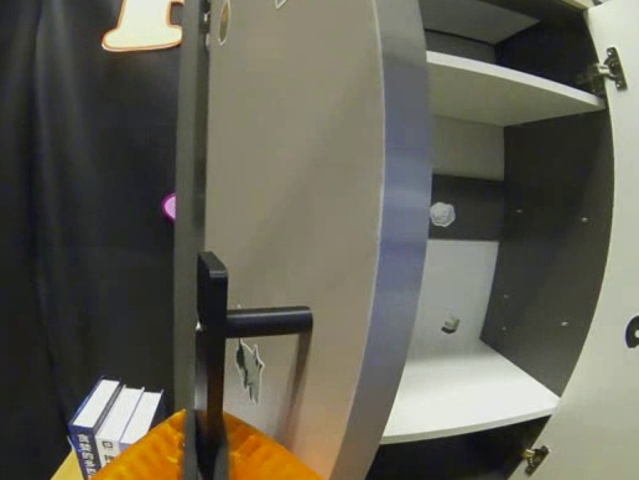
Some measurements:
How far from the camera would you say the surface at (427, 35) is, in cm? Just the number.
60.0

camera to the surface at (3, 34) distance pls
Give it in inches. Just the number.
18.3

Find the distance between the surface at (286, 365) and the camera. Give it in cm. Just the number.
14.7

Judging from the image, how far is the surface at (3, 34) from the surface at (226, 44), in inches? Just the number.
24.8

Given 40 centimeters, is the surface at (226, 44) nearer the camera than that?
Yes.

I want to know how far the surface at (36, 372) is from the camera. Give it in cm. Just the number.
62.4

